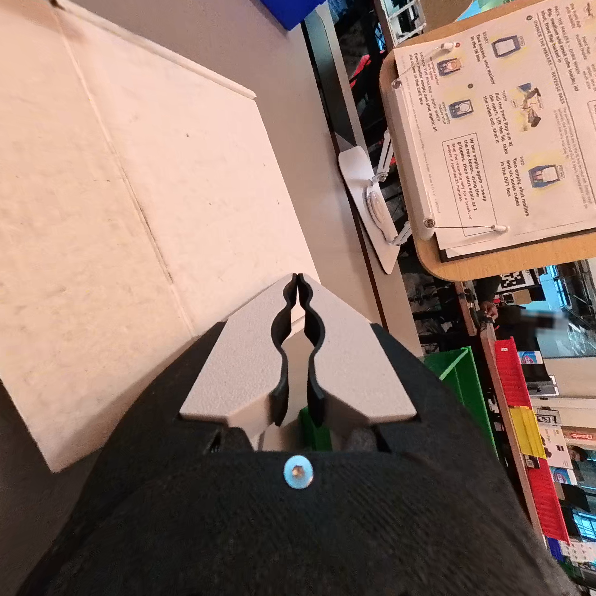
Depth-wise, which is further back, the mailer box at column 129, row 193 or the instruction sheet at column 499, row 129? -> the instruction sheet
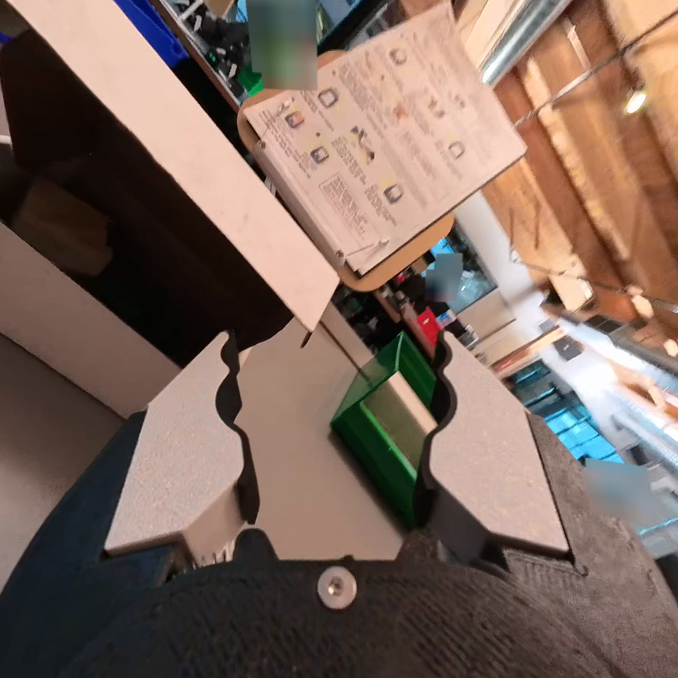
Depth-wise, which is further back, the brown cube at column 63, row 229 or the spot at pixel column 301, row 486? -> the spot at pixel column 301, row 486
